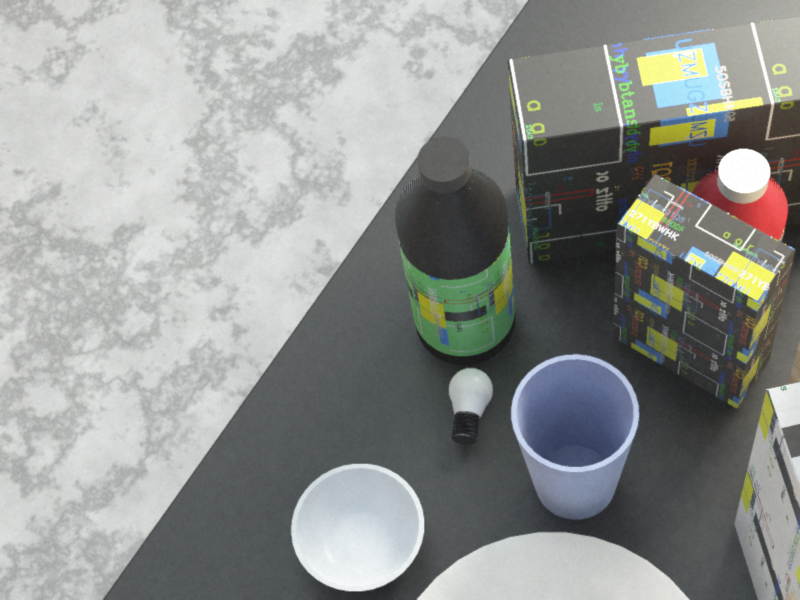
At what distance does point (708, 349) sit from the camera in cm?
108.4

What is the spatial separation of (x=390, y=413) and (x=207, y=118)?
1196mm

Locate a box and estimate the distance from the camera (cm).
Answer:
(698, 289), 102.6 cm

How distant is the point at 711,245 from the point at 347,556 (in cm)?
30.5

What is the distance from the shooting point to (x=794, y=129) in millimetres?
1074

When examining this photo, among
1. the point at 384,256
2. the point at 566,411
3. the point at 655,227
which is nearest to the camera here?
the point at 655,227

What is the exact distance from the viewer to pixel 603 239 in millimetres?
1173

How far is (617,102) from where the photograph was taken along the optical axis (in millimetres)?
1055

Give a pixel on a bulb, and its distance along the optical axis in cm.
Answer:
(469, 403), 112.4 cm

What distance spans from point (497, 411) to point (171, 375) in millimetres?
1032

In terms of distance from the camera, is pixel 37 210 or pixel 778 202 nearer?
pixel 778 202

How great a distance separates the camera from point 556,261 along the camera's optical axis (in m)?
1.19

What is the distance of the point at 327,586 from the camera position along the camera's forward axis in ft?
3.62

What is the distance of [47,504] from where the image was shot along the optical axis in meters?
2.06

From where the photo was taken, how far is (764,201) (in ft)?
3.46

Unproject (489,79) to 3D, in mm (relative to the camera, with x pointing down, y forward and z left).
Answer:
(-160, 1262, -65)

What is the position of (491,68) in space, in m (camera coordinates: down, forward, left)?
(-0.168, 1.266, -0.067)

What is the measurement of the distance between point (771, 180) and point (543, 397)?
19.5cm

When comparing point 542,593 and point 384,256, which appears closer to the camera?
point 542,593
